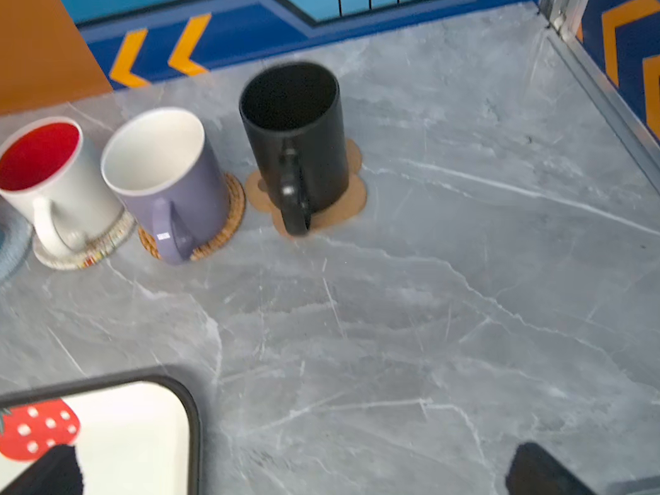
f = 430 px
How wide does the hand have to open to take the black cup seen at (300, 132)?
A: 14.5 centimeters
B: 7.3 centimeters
B

